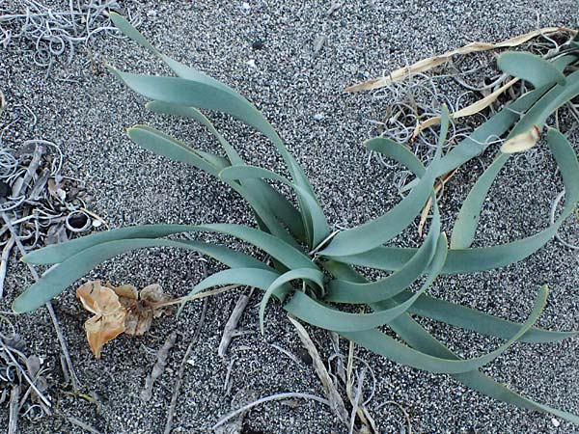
The curved green leaf @ (109, 252) lies at a distance from the green strap-shaped leaf @ (99, 253) of about 0.008 m.
The curved green leaf @ (109, 252) is roughly 0.021 m across.
Judging from the image, the twig on sand @ (269, 399) is about 0.111 m long.
The green strap-shaped leaf @ (99, 253) is roughly 0.018 m across.
